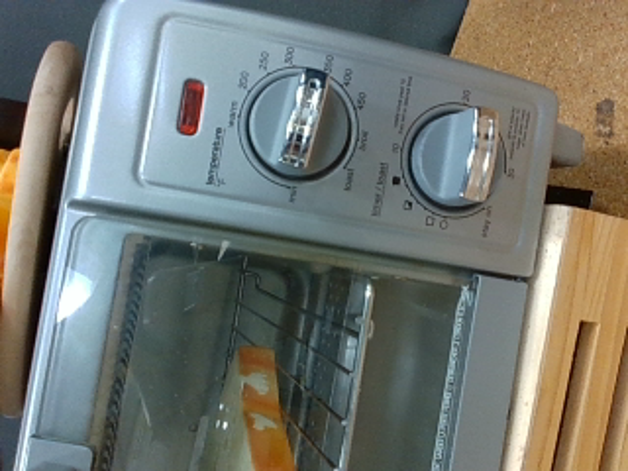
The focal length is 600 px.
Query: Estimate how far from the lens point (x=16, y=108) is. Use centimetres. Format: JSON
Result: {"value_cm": 34.1}
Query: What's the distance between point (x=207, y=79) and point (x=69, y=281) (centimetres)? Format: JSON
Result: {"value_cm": 8.6}
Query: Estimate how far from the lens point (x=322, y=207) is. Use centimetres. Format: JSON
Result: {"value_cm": 22.0}
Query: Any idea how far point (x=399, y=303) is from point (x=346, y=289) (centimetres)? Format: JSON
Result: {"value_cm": 2.2}
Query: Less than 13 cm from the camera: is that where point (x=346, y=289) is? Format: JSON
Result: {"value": false}
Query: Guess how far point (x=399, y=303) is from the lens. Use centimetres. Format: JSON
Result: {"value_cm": 23.7}
